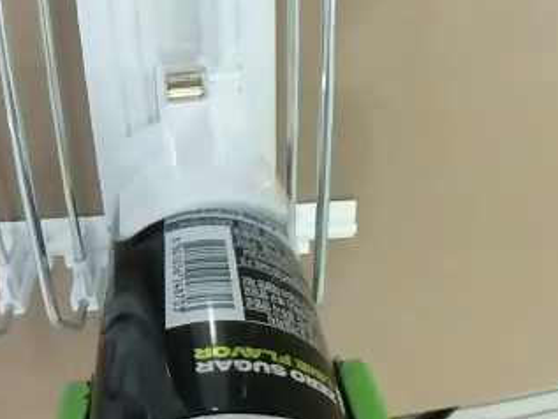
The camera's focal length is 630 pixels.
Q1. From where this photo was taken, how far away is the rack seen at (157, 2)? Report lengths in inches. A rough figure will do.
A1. about 8 in

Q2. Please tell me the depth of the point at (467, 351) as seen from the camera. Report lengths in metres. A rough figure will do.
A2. about 0.31 m

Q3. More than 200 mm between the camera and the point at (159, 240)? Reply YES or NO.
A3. NO

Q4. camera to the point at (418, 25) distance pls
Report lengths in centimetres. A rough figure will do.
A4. about 22 cm

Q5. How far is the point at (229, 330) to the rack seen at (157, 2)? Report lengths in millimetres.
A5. about 120 mm

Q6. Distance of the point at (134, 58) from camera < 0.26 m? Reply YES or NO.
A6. YES

